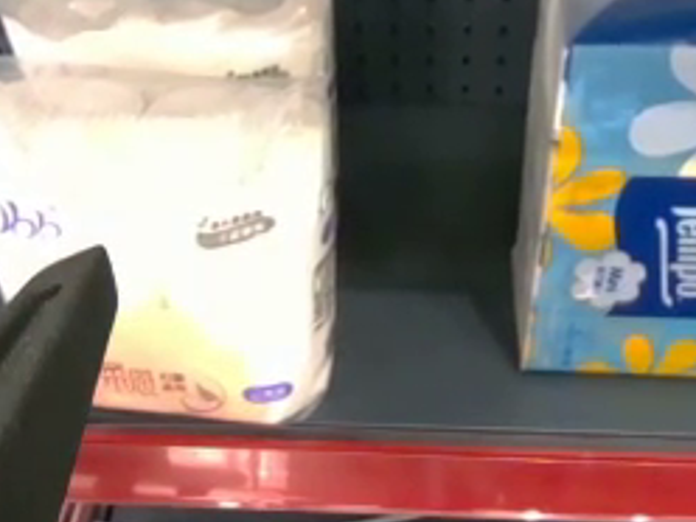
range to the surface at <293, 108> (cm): 39.4
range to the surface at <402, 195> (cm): 59.4
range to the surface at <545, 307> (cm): 45.0
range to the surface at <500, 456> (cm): 46.0
